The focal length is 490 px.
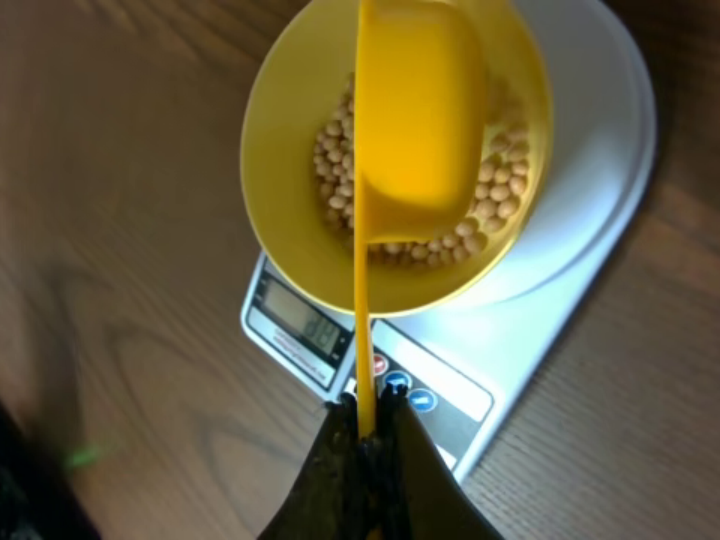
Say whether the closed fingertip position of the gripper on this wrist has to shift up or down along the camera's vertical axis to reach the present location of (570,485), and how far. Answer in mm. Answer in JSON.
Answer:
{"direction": "down", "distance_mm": 61}

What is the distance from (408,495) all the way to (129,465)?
0.375m

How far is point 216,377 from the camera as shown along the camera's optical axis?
0.321 meters

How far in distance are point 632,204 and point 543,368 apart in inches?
3.18

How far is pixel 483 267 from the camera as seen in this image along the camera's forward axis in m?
0.150

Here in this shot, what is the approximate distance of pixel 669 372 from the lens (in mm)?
196

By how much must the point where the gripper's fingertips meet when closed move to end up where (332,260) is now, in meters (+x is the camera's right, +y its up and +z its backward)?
(-0.011, 0.038, -0.107)

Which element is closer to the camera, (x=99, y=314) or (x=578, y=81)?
(x=578, y=81)

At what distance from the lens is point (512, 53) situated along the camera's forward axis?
0.524 feet

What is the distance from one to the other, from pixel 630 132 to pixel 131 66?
0.341m

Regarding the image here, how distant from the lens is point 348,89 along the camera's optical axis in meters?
0.207

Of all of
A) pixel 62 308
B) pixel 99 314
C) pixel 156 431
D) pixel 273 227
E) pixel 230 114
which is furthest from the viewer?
pixel 62 308

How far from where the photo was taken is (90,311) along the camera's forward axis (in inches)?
15.28

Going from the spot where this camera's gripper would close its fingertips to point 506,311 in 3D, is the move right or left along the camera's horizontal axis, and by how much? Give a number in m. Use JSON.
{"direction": "right", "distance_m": 0.062}

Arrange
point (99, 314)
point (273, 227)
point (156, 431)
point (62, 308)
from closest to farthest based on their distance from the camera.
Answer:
point (273, 227) → point (156, 431) → point (99, 314) → point (62, 308)

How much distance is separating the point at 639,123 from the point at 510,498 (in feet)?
0.563

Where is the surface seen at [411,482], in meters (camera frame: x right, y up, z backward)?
(0.007, -0.028, -0.065)

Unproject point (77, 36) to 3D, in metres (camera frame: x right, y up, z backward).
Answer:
(-0.231, 0.190, -0.391)

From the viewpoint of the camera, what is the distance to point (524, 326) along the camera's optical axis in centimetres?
20.1

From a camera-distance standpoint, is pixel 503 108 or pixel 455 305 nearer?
pixel 503 108

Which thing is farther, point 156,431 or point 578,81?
point 156,431

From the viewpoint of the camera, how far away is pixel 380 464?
0.073 metres

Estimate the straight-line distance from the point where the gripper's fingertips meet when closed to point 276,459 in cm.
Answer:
22.4

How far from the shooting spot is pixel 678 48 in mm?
192

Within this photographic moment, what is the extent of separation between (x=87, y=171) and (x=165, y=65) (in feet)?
0.377

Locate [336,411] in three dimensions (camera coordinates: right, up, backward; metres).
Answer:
(-0.004, -0.027, -0.093)

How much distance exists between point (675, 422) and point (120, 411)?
36.1 centimetres
